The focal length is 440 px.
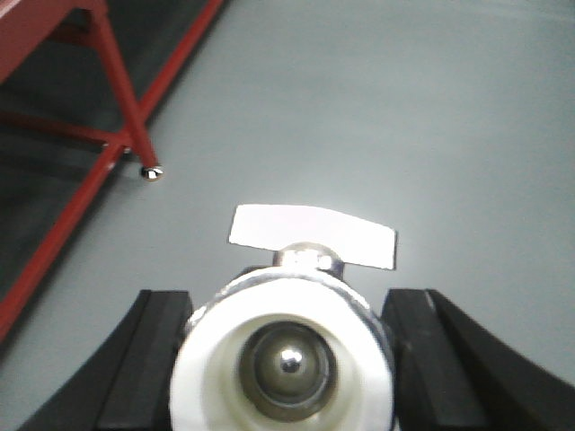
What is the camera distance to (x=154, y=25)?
79.01 inches

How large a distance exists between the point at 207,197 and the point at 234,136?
28.2 centimetres

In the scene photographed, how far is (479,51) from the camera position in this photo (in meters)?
1.867

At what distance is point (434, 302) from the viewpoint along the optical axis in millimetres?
114

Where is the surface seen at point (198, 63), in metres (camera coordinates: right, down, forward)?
(-0.381, -0.596, 1.910)

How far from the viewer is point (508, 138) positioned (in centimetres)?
156.9

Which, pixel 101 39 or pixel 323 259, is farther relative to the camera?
pixel 101 39

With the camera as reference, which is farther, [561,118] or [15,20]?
[561,118]

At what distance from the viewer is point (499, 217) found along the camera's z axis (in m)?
1.368

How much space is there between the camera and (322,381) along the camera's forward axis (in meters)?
0.102

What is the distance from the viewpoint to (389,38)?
191.3 centimetres

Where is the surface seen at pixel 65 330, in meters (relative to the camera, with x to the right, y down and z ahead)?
(-0.605, 0.350, 1.226)

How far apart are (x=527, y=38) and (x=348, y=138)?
100.3 cm

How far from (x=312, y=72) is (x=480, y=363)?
179.1 cm

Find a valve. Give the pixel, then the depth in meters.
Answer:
(288, 346), 0.106 meters

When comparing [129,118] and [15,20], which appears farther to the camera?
[129,118]

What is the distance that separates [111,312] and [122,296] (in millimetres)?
53

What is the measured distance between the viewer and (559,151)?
60.20 inches
